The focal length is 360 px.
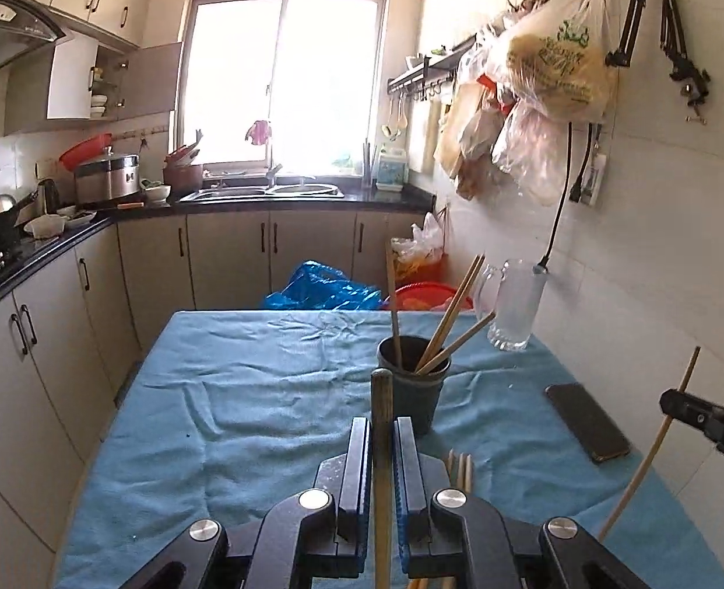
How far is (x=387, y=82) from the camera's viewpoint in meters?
1.767

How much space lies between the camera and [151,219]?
1343mm

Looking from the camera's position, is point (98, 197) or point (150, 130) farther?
point (150, 130)

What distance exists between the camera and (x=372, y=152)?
6.161 feet

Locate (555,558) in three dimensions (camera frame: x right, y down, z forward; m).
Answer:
(0.038, 0.051, 0.048)

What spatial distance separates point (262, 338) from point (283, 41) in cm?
191.1

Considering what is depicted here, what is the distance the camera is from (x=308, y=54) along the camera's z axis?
172.5 centimetres

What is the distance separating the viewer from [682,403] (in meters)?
0.157

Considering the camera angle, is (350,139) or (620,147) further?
(350,139)

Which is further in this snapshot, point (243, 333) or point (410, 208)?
point (410, 208)

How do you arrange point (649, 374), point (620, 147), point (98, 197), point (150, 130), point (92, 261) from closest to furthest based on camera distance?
point (649, 374) < point (620, 147) < point (92, 261) < point (98, 197) < point (150, 130)

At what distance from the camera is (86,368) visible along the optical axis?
1.048 meters

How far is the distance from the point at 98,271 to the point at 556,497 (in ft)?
5.194

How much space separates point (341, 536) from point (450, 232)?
4.542 ft

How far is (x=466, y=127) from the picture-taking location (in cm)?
98.0

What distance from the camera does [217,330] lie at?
1.910ft

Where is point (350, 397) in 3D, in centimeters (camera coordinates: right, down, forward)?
(-1.6, 13.4, 45.7)

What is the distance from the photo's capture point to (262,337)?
1.884 feet

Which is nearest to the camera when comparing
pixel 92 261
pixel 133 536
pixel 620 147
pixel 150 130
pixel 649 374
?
pixel 133 536

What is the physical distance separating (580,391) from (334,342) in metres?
0.412

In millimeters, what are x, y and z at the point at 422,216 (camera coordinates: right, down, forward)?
(264, -351, 1561)

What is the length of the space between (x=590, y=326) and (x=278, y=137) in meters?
1.847

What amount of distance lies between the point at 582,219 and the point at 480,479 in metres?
0.613
